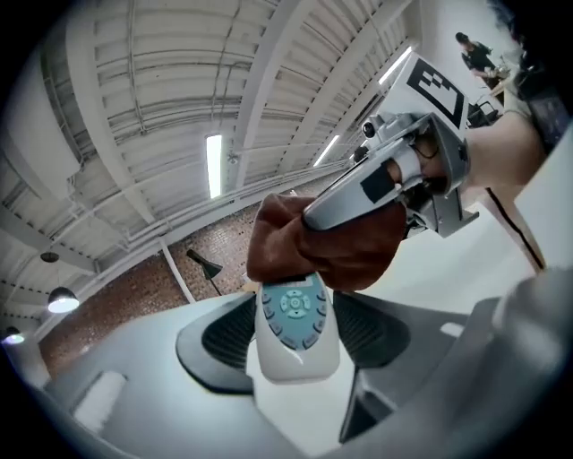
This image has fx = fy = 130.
The distance between the camera and the remote at 293,327 comes out to 0.07 meters.
The estimated depth of the cloth at 333,244 from the camera is 0.09 meters.
The distance between the lens and pixel 254,192 is 3.52 meters.
Pixel 257,102 sits 1.47 meters from the camera.
